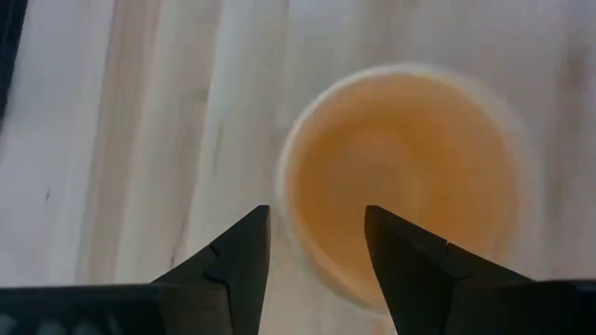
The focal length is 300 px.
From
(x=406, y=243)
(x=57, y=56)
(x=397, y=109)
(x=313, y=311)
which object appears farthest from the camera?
(x=57, y=56)

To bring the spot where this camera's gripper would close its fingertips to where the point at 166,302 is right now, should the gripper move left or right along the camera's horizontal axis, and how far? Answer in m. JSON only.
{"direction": "left", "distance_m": 0.025}

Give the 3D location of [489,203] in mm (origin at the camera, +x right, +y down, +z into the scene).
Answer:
(74, 14, 115)

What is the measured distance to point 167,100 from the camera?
7.94 inches

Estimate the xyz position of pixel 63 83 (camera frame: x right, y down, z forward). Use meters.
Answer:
(-0.159, -0.057, 0.206)

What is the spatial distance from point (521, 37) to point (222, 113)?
0.661ft

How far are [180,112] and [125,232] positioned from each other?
0.085 meters

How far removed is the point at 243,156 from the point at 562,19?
0.225 metres

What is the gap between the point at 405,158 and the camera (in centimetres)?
15.8

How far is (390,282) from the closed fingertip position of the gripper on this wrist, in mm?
31

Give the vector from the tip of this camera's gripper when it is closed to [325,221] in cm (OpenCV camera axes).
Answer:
(0.5, 1.1, 5.6)

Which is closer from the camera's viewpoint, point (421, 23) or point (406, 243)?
point (406, 243)

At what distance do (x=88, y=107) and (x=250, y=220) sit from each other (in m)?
0.180

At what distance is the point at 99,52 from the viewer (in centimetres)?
20.7

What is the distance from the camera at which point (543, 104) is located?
0.625 feet

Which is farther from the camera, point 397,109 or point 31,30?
point 31,30

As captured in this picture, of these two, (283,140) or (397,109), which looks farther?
(283,140)

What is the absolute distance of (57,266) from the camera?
19.3cm

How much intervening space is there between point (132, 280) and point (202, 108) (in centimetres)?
11.8

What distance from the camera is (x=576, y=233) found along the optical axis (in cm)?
18.2

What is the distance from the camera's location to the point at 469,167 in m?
0.124

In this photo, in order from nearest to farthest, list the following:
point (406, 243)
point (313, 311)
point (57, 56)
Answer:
point (406, 243)
point (313, 311)
point (57, 56)

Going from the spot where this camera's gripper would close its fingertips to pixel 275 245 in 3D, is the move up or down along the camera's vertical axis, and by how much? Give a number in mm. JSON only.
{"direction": "down", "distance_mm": 30}

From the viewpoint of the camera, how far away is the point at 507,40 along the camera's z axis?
0.196 metres

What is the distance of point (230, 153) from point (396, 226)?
0.132 metres

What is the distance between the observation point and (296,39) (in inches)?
7.96

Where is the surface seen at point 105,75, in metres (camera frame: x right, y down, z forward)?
(-0.130, -0.062, 0.205)
